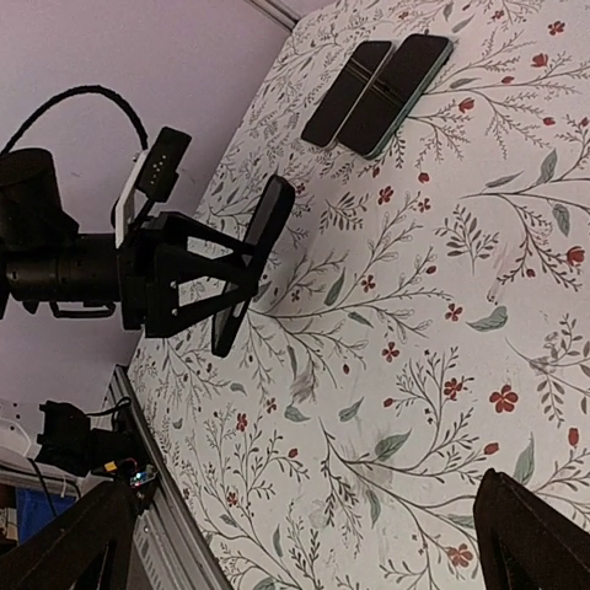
Query: Should the end effector go left or right so it's aligned with the phone near 384,107?
Result: Right
Query: How far forward until the jaws are level with the phone near 384,107?
Result: 34.7 centimeters
Query: How far should the fingers shift up or down, in the wrist frame, to be in line with the phone near 384,107?
Result: 9.0 centimeters up
